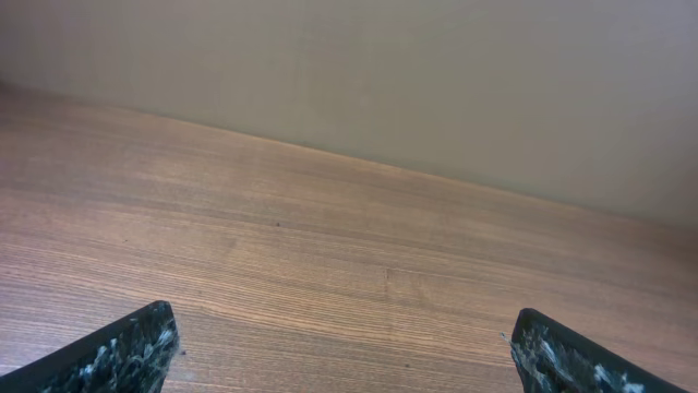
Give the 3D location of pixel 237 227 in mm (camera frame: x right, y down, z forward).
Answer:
(-125, 33, 392)

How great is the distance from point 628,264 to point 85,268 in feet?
2.240

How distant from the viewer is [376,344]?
0.301m

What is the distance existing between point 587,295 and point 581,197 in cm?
31.8

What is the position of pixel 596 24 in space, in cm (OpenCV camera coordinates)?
(37.2, -26.1, 52.8)

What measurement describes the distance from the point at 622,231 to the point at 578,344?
70.1 centimetres

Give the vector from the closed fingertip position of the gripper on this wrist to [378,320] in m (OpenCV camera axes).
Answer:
(0.028, 0.079, 0.229)

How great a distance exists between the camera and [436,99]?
59.1cm

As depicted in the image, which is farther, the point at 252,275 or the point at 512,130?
the point at 512,130

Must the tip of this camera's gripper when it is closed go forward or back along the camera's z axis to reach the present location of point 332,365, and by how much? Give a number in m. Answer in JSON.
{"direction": "forward", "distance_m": 0.179}

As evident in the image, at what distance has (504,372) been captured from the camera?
30.4cm

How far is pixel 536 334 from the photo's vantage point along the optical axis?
0.086m

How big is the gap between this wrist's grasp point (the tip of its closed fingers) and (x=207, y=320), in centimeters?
22.9

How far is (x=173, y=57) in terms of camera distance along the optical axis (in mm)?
560

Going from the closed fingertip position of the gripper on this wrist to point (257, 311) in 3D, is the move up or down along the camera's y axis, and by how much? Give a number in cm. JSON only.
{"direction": "down", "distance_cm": 6.4}

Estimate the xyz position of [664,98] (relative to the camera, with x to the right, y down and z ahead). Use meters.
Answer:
(0.524, -0.164, 0.582)

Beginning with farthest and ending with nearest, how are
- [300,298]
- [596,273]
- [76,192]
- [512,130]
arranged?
[512,130]
[596,273]
[76,192]
[300,298]

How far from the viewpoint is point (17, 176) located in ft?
1.247

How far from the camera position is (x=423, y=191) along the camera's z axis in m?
0.575

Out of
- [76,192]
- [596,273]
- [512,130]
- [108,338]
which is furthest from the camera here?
[512,130]

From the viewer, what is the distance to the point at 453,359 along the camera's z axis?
304 millimetres

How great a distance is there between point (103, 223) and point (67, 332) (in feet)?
0.430

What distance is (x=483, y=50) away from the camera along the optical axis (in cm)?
55.1

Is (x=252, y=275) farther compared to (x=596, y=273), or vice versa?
(x=596, y=273)

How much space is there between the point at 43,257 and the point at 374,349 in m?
0.293

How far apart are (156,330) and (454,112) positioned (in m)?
0.591
